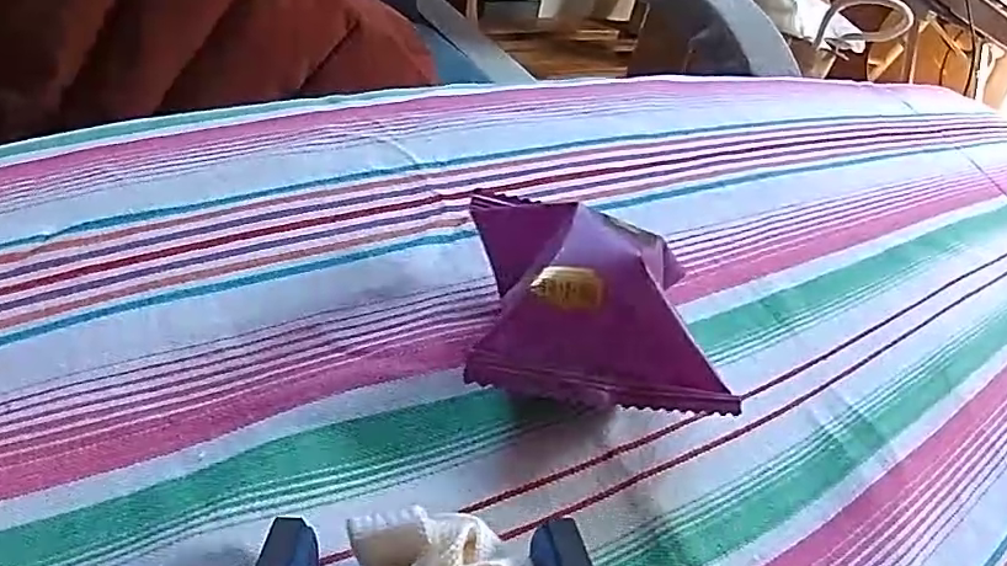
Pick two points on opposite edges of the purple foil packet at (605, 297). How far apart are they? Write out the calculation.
Real size ≈ 4.0 cm
Edges: (598, 406), (611, 217)
Size in the image = √((611 - 598)² + (406 - 217)²) = 189 px
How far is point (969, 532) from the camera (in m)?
0.159
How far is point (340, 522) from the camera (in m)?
0.137
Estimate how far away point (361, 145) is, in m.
0.219
